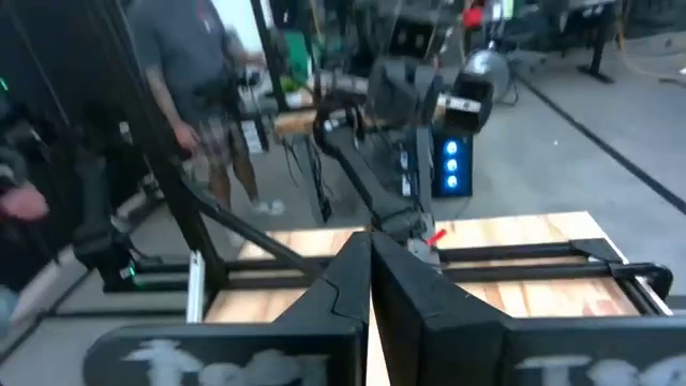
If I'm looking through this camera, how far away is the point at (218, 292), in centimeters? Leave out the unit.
71.5
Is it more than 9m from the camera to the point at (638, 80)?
Nope
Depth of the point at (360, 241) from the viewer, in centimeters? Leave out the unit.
9.6
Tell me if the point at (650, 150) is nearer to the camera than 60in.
Nope
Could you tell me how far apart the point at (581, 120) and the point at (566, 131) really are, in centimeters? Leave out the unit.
27.9
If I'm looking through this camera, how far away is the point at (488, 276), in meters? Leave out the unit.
0.618
